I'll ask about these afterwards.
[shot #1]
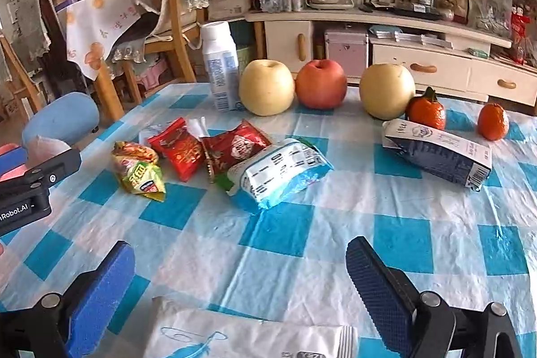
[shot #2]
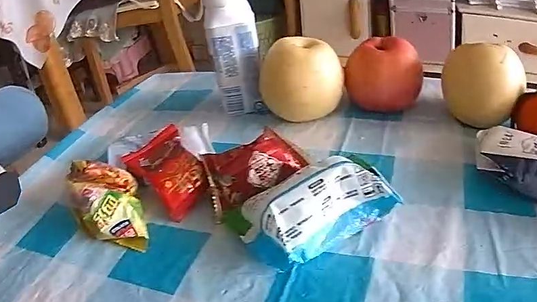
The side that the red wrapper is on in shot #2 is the left.
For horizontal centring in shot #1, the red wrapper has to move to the right.
